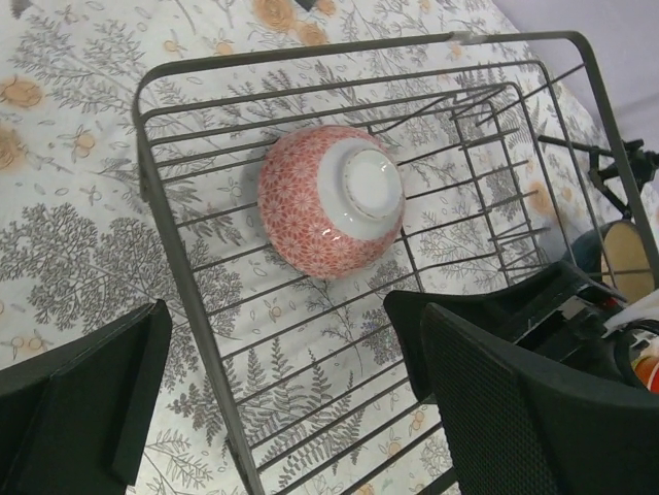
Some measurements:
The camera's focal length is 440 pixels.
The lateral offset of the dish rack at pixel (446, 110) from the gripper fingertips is 0.142 m right.
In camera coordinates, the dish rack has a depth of 0.419 m.
